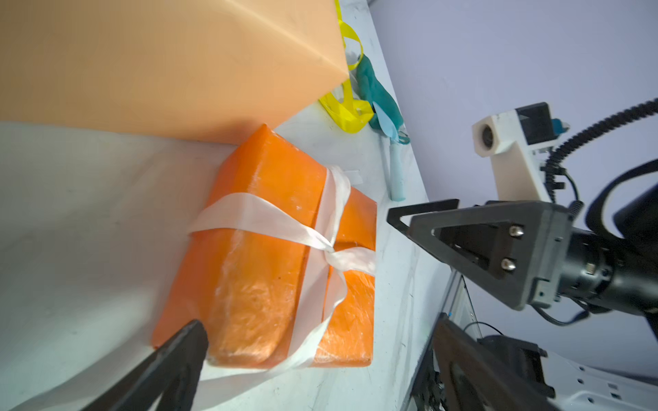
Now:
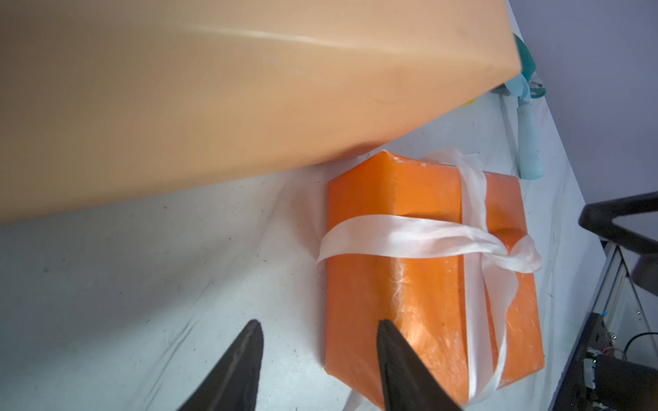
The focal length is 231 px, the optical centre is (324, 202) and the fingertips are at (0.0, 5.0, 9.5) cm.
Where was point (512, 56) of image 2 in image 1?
[339, 60]
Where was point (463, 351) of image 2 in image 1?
[293, 309]
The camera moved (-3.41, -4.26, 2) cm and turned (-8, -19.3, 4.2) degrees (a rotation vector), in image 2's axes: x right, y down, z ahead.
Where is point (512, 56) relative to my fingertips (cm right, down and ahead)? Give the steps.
In image 1: (339, 60)
Lens distortion: small
Corrected for the turn = (339, 60) rotated by (8, 19.3, -4.2) degrees = (414, -8)
Parallax in x = 414 - 512 = -98 px
Pixels from centre = 414 - 324 = 90 px
Depth = (focal length * move right - pixels from centre * move ahead) / parallax = (231 * (-3.41) - 90 * 2) / (-98) = (-787.71 - 180) / (-98) = -967.71 / (-98) = 9.9 cm
Right of the camera ≈ 8.1 cm
Down from the camera ≈ -5.9 cm
Offset = (right, down, depth) - fingertips = (8.1, -5.9, 9.9) - (0.0, 5.0, 9.5) = (8.1, -10.9, 0.4) cm
Would the fingertips close on that exact spot? no
